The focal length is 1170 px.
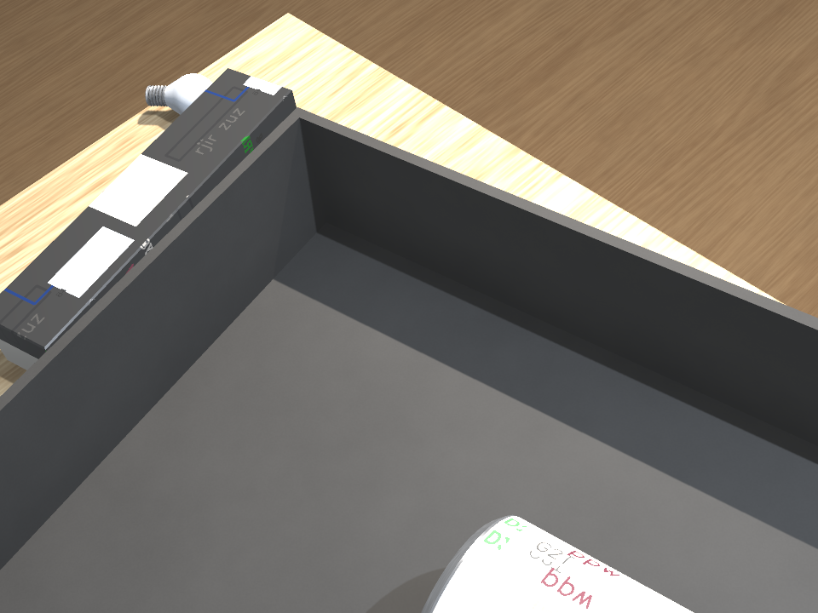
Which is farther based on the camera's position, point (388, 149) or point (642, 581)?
point (388, 149)

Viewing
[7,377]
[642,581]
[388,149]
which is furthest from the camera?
[7,377]

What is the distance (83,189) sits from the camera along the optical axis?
0.641m

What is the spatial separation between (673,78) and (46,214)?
3.696 feet

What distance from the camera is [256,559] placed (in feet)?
1.583

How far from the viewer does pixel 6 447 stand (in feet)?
1.533

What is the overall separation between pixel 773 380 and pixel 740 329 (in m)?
0.028

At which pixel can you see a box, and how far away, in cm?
(138,211), 57.2 cm

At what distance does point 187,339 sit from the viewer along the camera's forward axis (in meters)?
0.539

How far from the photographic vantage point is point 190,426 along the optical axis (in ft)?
1.735

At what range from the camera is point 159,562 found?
1.598 ft

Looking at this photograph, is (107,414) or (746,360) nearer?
(746,360)

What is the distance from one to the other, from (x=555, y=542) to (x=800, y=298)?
100.4 cm

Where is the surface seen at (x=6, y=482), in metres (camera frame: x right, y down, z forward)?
(-0.164, 0.072, 0.475)

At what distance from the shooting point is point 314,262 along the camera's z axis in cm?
58.2

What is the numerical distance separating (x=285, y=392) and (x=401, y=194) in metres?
0.106

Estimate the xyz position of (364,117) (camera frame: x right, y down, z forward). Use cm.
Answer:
(-2.5, -10.5, 65.0)

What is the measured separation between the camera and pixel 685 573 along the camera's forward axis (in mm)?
456
